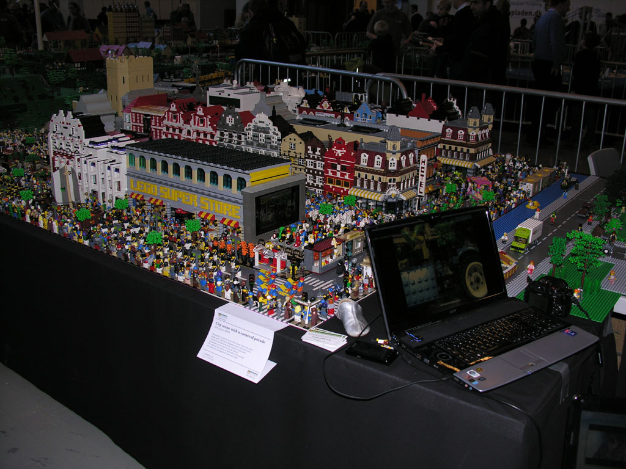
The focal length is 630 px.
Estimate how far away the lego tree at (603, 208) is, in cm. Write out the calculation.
Endpoints: (602, 192), (602, 220)
Physical size ≈ 11.3 cm
Size in pixels = 220 - 192 = 28 px
Depth = focal length * physical size / size in pixels = 630 * 11.3 / 28 = 254.2 cm
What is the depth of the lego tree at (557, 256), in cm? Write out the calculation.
Endpoints: (556, 237), (555, 275)
Physical size ≈ 12.1 cm
Size in pixels = sqrt((556 - 555)^2 + (275 - 237)^2) = 38 px
Depth = focal length * physical size / size in pixels = 630 * 12.1 / 38 = 200.6 cm
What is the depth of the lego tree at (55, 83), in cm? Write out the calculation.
Endpoints: (56, 68), (56, 94)
Physical size ≈ 20.6 cm
Size in pixels = 94 - 68 = 26 px
Depth = focal length * physical size / size in pixels = 630 * 20.6 / 26 = 499.2 cm
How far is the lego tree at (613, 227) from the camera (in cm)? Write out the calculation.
Endpoints: (617, 218), (617, 239)
Physical size ≈ 7.4 cm
Size in pixels = 239 - 218 = 21 px
Depth = focal length * physical size / size in pixels = 630 * 7.4 / 21 = 222.0 cm
